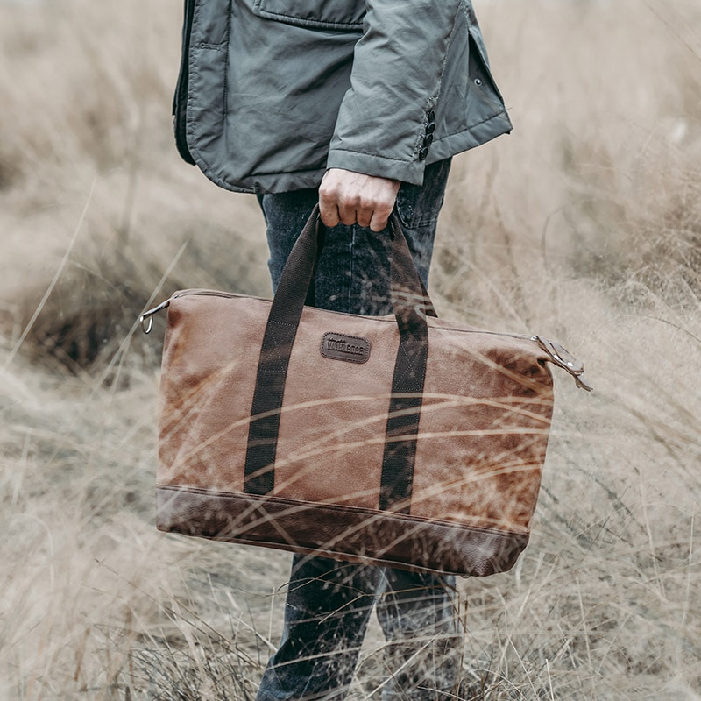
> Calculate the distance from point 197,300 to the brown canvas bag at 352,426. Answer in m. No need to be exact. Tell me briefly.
Straight line: 0.2 metres.
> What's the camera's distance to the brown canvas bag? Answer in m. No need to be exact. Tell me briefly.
1.4 metres, roughly.
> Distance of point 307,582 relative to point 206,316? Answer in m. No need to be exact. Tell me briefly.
About 0.4 metres, straight-line.
